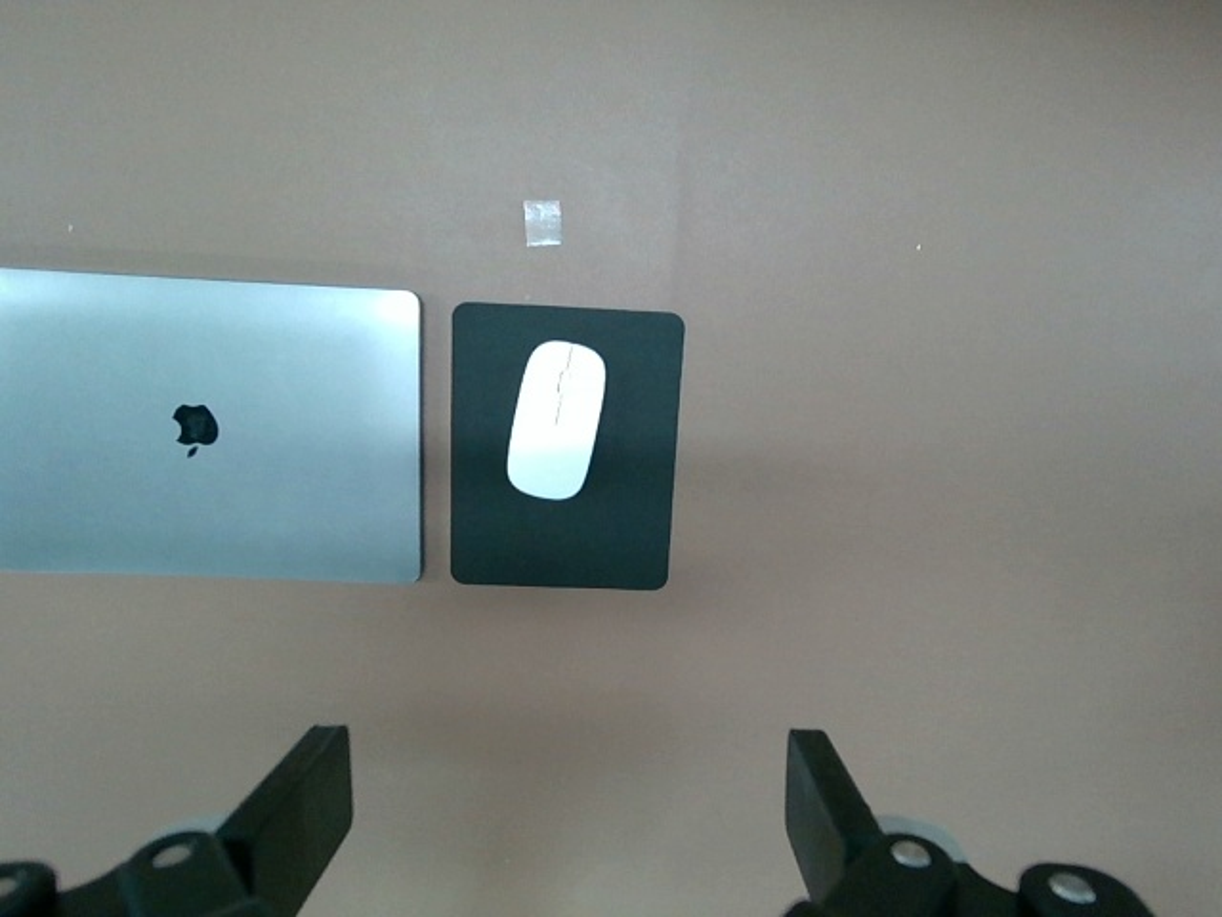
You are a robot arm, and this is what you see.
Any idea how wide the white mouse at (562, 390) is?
Roughly 0.057 metres
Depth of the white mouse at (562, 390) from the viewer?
Roughly 0.511 metres
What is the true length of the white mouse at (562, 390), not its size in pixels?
Roughly 0.110 metres
